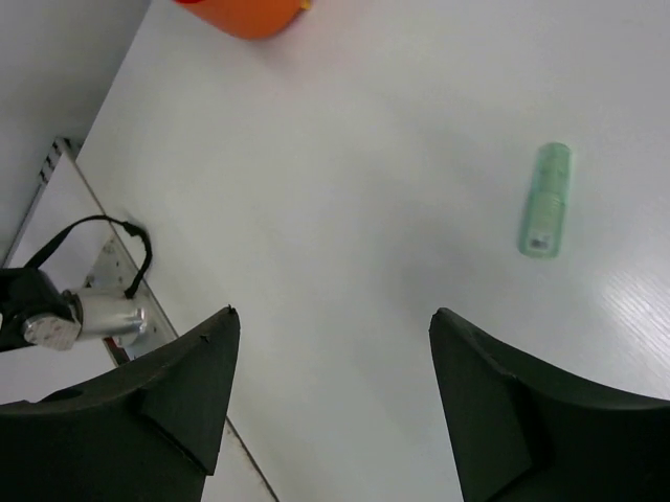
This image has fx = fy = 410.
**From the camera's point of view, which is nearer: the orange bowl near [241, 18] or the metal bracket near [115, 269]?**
the orange bowl

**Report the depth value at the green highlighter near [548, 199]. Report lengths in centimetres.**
roughly 30.2 centimetres

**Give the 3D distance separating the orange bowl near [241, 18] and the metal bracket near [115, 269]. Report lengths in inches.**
roughly 14.7 inches

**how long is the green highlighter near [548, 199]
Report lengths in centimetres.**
roughly 8.6 centimetres

